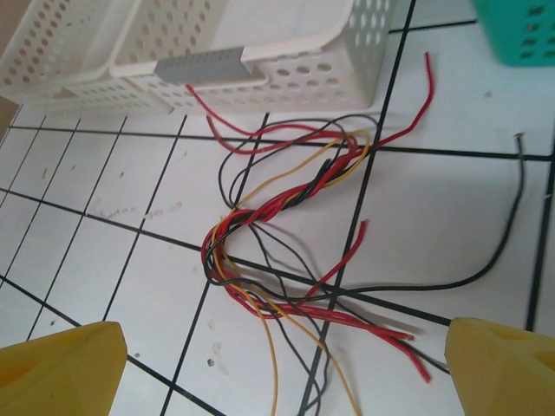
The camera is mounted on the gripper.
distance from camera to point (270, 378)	21.7 centimeters
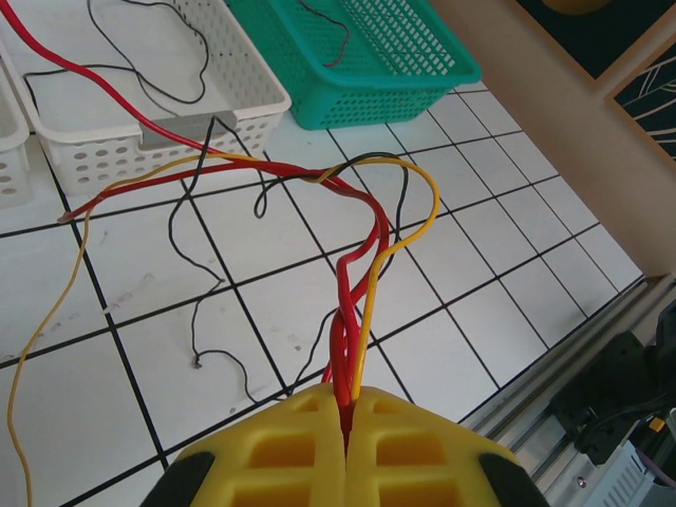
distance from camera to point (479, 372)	42.1 centimeters
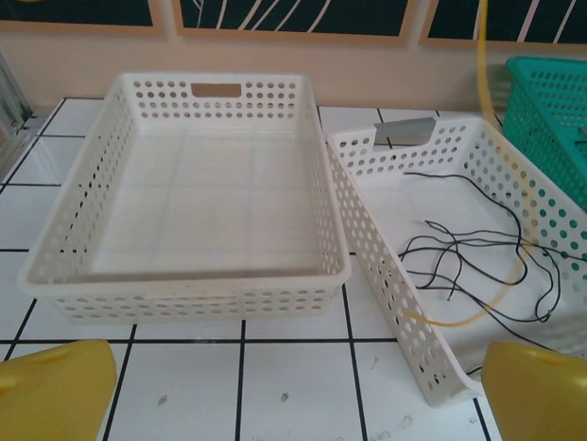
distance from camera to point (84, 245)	37.1 centimeters
